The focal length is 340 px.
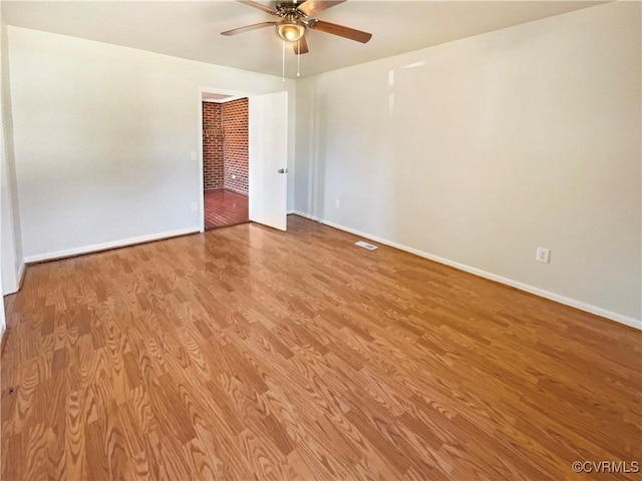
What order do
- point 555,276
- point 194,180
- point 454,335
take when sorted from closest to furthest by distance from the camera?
point 454,335 < point 555,276 < point 194,180

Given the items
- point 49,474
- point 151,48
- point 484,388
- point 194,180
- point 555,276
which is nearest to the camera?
point 49,474

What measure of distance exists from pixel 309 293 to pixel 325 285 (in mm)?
231

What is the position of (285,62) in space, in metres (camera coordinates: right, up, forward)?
(-0.46, 2.30, 4.37)

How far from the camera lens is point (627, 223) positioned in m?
2.52

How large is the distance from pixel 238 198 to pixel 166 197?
9.40 feet

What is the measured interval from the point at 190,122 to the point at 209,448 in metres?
3.97

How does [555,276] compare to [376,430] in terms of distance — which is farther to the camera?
[555,276]

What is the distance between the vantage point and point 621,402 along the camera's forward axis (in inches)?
71.7

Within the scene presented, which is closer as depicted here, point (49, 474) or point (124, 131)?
point (49, 474)

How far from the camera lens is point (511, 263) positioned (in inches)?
127

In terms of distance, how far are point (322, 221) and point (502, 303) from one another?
9.97 feet

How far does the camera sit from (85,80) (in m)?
3.51

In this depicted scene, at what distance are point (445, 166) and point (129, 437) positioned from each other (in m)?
3.46

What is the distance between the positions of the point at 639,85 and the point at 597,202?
84 cm

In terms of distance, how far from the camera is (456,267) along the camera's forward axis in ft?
12.0

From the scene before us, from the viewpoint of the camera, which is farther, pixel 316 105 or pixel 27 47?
pixel 316 105

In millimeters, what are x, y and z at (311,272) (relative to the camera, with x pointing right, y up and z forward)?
(-98, -324, 3469)

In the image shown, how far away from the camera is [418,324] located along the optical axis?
254 cm

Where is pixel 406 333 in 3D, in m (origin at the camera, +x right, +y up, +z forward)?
(0.61, -0.66, 2.41)

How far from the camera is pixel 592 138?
8.54ft

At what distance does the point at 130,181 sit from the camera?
4.01 metres

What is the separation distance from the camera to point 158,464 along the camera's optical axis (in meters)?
1.39
